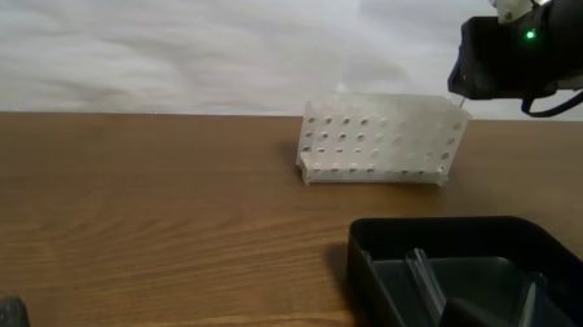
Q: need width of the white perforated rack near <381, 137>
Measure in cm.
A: 10.4 centimeters
